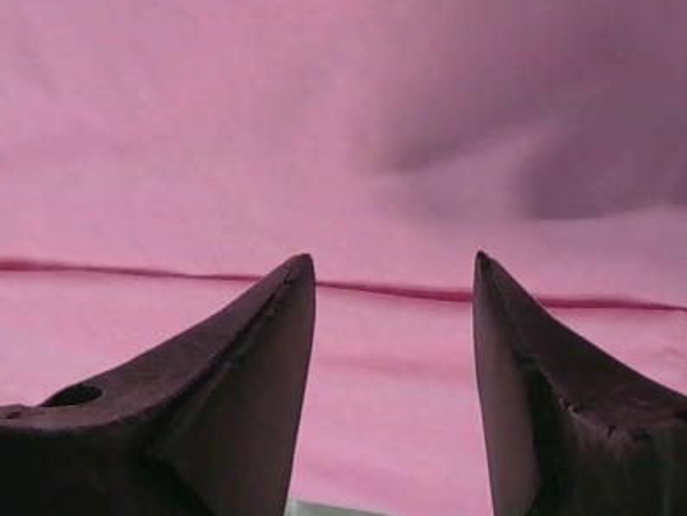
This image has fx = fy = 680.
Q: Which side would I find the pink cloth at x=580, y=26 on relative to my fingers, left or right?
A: right
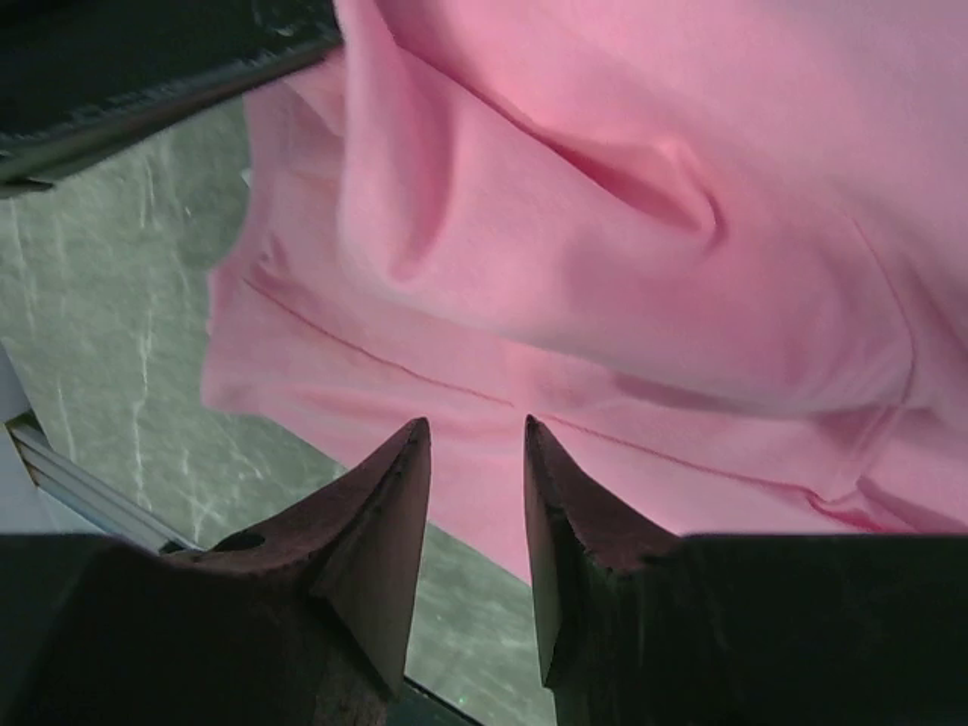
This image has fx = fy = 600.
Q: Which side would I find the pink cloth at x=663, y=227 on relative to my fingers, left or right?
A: right
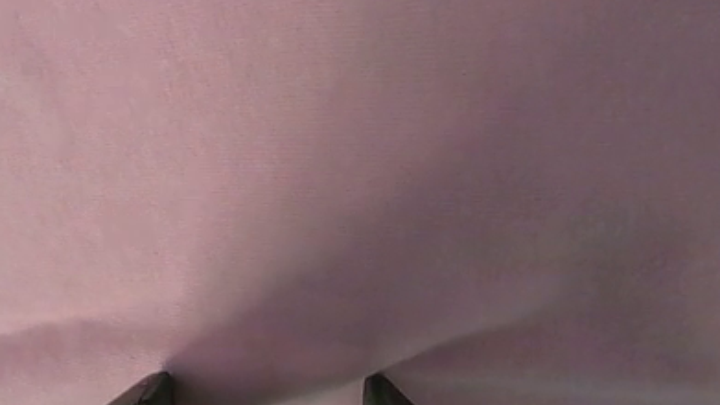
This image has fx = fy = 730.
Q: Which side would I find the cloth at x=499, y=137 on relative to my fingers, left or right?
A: right
